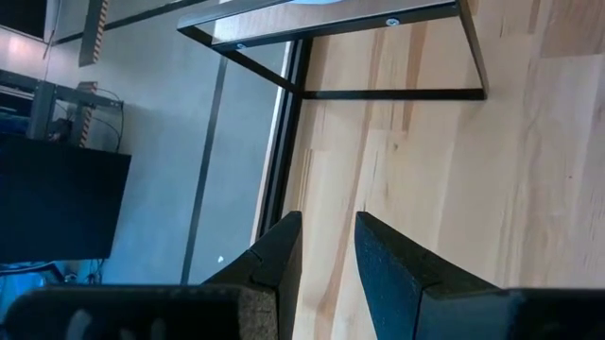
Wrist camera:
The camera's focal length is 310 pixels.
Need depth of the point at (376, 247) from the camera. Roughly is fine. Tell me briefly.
Somewhere near 8 cm.
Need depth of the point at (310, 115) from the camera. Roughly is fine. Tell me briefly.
Somewhere near 38 cm.
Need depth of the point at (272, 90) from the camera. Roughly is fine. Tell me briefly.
Somewhere near 161 cm.
